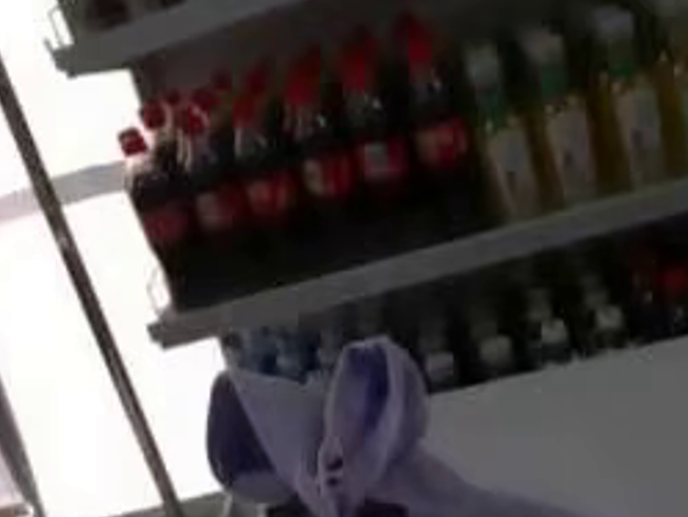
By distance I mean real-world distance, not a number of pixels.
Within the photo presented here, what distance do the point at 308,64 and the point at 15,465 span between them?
1.34m

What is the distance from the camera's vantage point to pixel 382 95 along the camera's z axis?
1097 millimetres

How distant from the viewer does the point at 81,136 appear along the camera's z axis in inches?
68.43

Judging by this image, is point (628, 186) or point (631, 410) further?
point (628, 186)

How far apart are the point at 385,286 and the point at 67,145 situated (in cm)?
89.4

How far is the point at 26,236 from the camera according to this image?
1894 mm

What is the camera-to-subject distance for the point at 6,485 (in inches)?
82.80

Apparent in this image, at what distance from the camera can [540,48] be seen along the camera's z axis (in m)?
1.06

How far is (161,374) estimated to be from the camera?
1833 millimetres

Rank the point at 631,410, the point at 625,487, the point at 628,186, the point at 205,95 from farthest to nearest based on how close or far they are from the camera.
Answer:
the point at 205,95 → the point at 628,186 → the point at 631,410 → the point at 625,487

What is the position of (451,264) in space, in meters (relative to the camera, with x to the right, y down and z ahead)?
(0.127, 0.007, 1.106)

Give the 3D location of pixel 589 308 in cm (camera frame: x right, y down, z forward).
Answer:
(31.2, 6.4, 118.9)

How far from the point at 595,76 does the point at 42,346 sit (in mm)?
1376

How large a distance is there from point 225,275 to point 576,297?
0.47 metres

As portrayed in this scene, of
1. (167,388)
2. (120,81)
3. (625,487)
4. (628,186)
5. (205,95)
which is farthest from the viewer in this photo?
(167,388)

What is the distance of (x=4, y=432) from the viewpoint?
202.6cm

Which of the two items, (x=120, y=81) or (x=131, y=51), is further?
(x=120, y=81)

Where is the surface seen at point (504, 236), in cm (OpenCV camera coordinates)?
(18.5, -2.5, 108.8)

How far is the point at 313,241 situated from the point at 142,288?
78.6 centimetres

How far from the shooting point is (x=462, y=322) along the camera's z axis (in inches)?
50.88

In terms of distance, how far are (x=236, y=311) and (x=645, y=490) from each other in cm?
75.3

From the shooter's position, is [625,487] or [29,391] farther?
[29,391]

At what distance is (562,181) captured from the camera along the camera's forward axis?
1.09 m
